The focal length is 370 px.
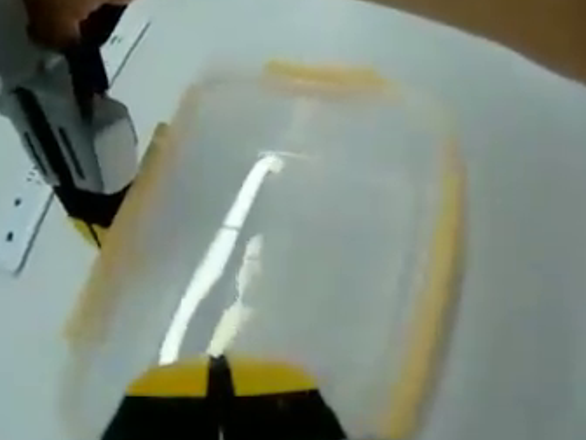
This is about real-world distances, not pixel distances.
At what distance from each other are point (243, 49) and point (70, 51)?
0.209 m

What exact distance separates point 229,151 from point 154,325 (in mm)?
131

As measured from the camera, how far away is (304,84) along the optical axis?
270 millimetres

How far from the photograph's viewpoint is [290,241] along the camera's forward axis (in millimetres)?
226

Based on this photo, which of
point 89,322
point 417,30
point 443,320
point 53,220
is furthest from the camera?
point 417,30

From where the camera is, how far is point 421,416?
178 mm

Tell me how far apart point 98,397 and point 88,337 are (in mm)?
43

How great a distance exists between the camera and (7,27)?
81 millimetres

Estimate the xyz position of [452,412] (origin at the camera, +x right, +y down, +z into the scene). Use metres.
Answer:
(0.096, 0.110, 0.176)

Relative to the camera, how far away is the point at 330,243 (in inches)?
8.77

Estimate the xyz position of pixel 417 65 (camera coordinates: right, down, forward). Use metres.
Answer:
(0.104, -0.118, 0.264)

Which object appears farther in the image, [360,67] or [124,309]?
[360,67]

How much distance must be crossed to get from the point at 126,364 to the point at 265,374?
0.156 metres

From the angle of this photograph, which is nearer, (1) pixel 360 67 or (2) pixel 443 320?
(2) pixel 443 320

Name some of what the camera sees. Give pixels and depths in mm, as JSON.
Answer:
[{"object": "storage box", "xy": [279, 240], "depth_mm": 228}]

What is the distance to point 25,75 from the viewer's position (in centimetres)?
9.9

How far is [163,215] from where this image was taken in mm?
244

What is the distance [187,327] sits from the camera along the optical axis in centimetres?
21.3
